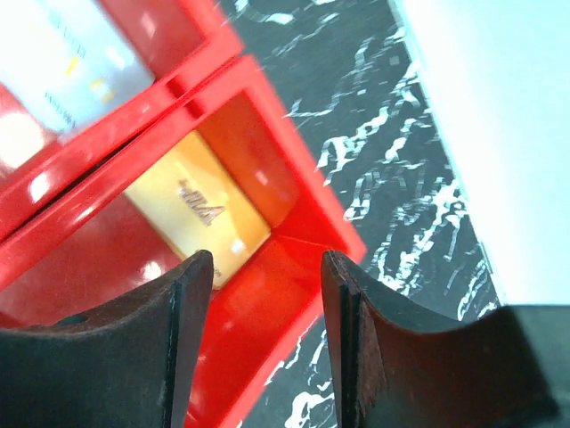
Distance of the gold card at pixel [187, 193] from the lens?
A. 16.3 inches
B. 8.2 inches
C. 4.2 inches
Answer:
B
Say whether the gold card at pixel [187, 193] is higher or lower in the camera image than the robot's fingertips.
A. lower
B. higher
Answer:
B
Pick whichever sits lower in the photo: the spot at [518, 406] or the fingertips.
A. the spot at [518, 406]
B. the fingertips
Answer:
A
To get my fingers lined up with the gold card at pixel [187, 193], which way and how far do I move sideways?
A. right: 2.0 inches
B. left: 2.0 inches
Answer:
B
